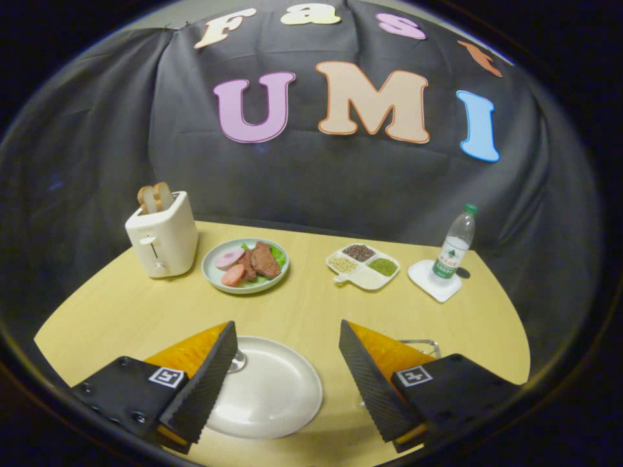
I need to know which is nearer the camera, the surface at x=130, y=183 or the white coaster at x=434, y=285. Reply in plain English. -> The white coaster at x=434, y=285 is the nearer one.
how far is it the white plate at x=270, y=392 to the cutlery holder at x=421, y=345
(Unit: meters) Reply in plain English. -> ~0.274 m
What's the camera's distance to the white plate at x=270, y=392 in meters? Reply in plain English. -> It's 0.211 m away.
Checking: how far is the white toaster at x=162, y=237 from the white coaster at x=434, y=285 in meters? Reply in plain English. -> I get 0.632 m.
The surface at x=344, y=136 from the surface at x=190, y=98, distance in meters? Reply in plain English. -> Straight line: 0.616 m.
If I'm looking through this camera, how far away is the cutlery holder at x=421, y=345 in meters? Reply in plain English. -> 0.299 m from the camera.
